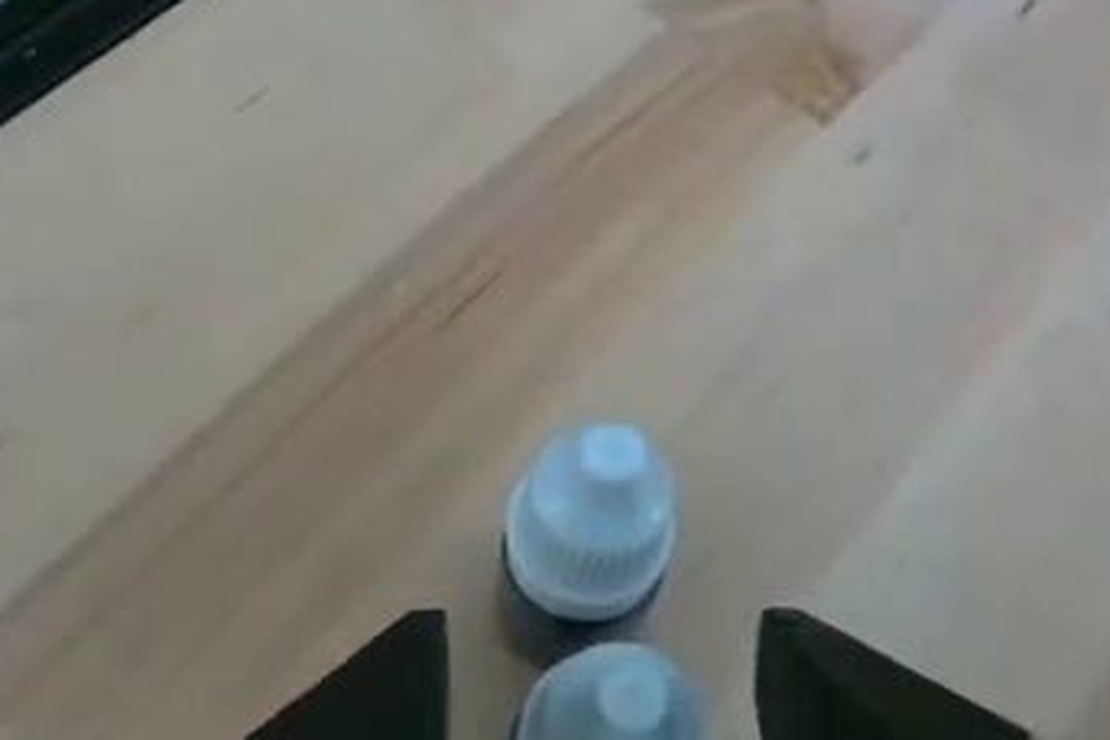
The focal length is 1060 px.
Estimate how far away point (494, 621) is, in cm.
13.8
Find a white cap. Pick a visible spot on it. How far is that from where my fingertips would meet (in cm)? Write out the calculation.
Where the fingertips would meet: pixel (622, 671), depth ~ 10.9 cm
White cap: pixel (589, 504), depth ~ 10.2 cm
Forward = object depth - fingertip depth = 10.2 - 10.9 = -0.7 cm
Right of the fingertips ~ -0.4 cm
Down from the fingertips ~ -1.7 cm
Straight-line distance = sqrt(forward**2 + right**2 + down**2) = sqrt((-0.7)**2 + (-0.4)**2 + (-1.7)**2) = 1.9 cm
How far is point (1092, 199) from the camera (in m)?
0.17
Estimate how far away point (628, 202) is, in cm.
16.6
